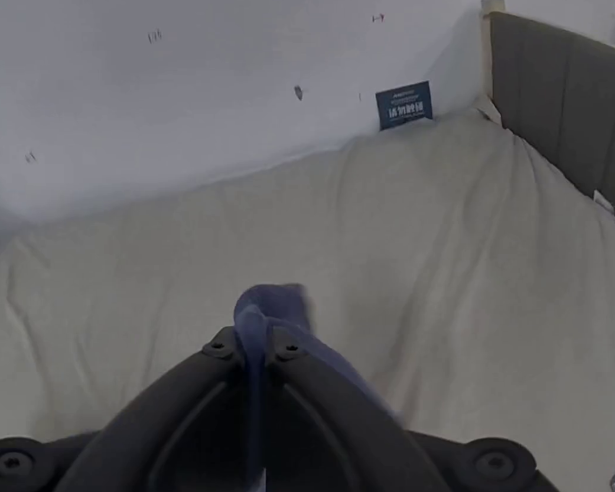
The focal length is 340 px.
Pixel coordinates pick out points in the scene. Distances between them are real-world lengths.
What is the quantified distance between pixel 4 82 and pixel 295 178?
108.5 centimetres

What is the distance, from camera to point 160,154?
0.990 meters

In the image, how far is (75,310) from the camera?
2.481 feet

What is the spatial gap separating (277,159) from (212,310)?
0.564 meters

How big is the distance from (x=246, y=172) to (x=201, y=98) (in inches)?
11.07

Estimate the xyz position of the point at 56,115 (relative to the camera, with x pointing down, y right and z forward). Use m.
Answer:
(-0.413, -0.839, 0.847)

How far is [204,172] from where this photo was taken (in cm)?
104.9

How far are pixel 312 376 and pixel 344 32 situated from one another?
3.134 ft

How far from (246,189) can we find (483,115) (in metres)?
0.761

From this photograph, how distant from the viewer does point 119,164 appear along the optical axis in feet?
3.272

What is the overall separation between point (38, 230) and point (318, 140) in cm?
127.4

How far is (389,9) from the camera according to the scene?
0.769 metres

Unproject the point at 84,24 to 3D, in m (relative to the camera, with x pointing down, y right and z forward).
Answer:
(-0.634, -0.645, 0.677)

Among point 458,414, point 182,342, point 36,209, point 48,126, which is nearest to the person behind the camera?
point 458,414

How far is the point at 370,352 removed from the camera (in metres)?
0.518

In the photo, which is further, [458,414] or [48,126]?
[48,126]

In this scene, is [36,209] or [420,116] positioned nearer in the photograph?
[420,116]

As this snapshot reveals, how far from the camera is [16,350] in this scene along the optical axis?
679mm

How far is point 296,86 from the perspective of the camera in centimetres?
89.5

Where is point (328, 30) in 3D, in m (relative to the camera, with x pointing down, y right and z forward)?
(-0.585, 0.076, 0.796)

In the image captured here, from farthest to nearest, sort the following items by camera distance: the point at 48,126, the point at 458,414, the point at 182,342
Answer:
the point at 48,126, the point at 182,342, the point at 458,414

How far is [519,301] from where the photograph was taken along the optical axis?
48.1 centimetres

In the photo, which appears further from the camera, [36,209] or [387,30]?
[36,209]
